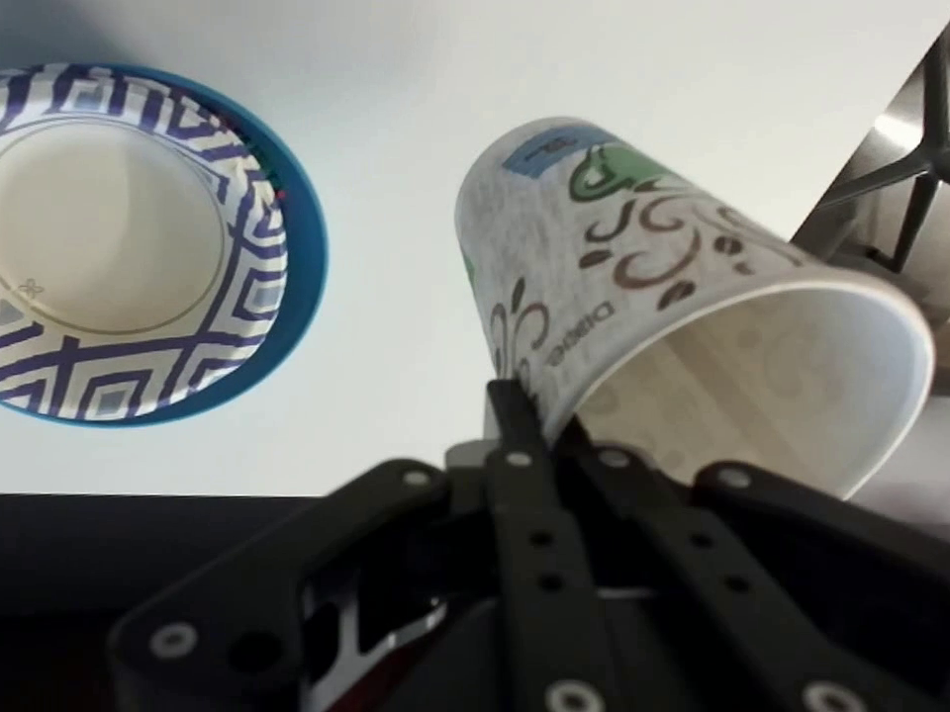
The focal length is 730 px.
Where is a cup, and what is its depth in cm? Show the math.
Location: (720, 349)
Opposite edges: (456, 221), (889, 454)
Span in pixels = √((889 - 456)² + (454 - 221)²) = 492 px
True span ≈ 12.8 cm
Distance from the camera = focal length × true span / span in pixels = 730 × 12.8 / 492 = 19.0 cm
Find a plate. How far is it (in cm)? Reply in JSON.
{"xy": [78, 233], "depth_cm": 30.9}
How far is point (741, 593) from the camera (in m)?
0.087
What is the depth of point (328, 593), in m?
0.099
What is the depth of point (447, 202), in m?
0.406
